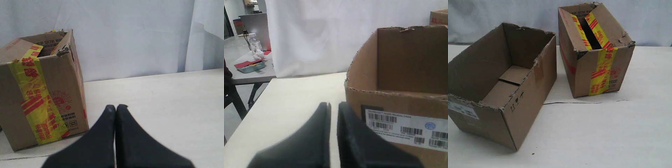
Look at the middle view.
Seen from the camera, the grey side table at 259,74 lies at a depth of 77 cm.
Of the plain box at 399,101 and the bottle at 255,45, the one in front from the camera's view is the plain box.
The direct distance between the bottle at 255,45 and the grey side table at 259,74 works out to 28 cm.
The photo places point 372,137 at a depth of 7 cm.
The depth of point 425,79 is 45 cm.
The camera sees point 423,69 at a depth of 44 cm.
